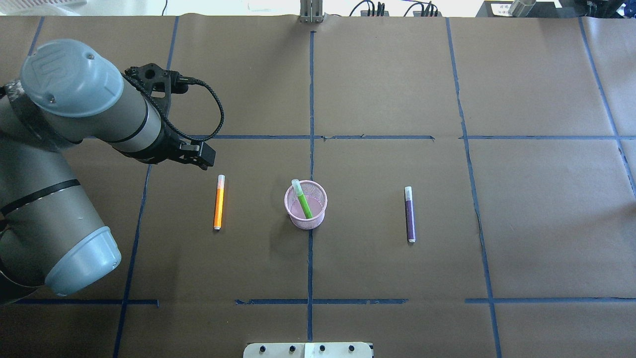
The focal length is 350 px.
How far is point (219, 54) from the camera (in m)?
0.99
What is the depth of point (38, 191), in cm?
35.4
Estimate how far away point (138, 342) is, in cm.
72.2
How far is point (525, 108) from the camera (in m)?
0.93
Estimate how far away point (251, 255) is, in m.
0.79
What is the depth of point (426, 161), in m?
0.88
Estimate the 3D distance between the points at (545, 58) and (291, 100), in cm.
73.2
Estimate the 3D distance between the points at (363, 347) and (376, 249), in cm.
20.6
